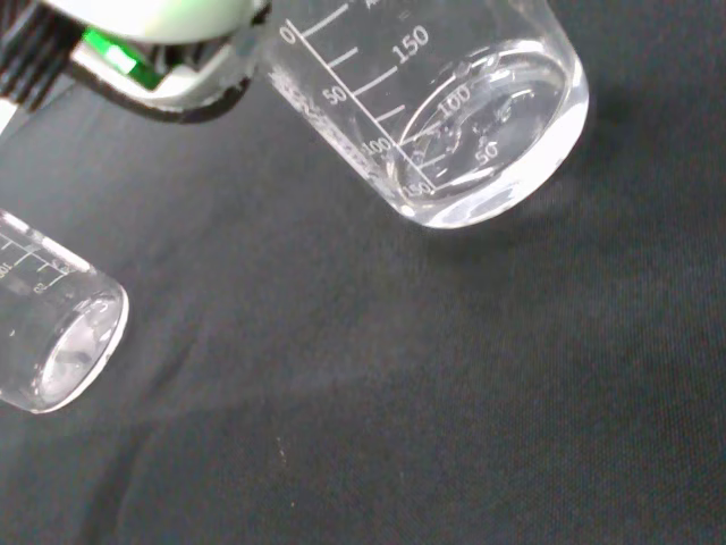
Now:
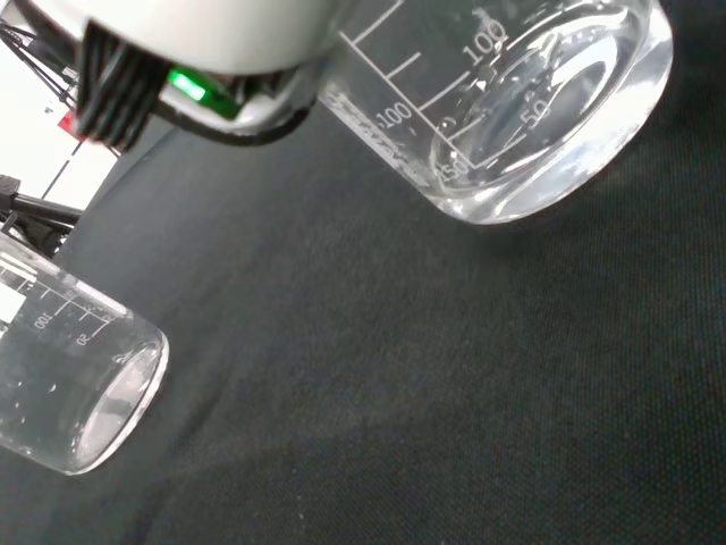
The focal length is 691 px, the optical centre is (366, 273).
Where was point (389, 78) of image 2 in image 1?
[375, 122]
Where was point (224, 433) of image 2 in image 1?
[199, 383]
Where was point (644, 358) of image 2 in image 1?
[551, 348]
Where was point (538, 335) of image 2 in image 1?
[474, 323]
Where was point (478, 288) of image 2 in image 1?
[426, 280]
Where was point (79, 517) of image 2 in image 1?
[52, 451]
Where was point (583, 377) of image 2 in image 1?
[507, 358]
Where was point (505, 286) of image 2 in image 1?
[449, 281]
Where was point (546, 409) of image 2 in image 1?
[479, 380]
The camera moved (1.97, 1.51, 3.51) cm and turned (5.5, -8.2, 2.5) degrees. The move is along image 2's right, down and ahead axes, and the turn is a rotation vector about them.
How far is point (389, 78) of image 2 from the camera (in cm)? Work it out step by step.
Same point in image 1: (375, 122)
Lens distortion: small
With the camera's turn undone = (375, 122) rotated by (-5.5, 8.2, -2.5) degrees = (469, 187)
Disparity in y = 187 - 78 = 109 px
Pixels from centre = 187 - 273 = -86 px
Depth = (focal length * move down - pixels from centre * move ahead) / disparity = (691 * 1.51 - (-86) * 3.51) / 109 = (1043.41 - (-301.86)) / 109 = 1345.27 / 109 = 12.3 cm
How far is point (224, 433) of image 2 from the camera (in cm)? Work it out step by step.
Same point in image 1: (199, 383)
Lens distortion: small
With the camera's turn undone = (199, 383) rotated by (-5.5, 8.2, -2.5) degrees = (305, 454)
Disparity in x = 305 - 224 = 81 px
Pixels from centre = 305 - 366 = -61 px
Depth = (focal length * move right - pixels from centre * move ahead) / disparity = (691 * 1.97 - (-61) * 3.51) / 81 = (1361.27 - (-214.11)) / 81 = 1575.38 / 81 = 19.4 cm
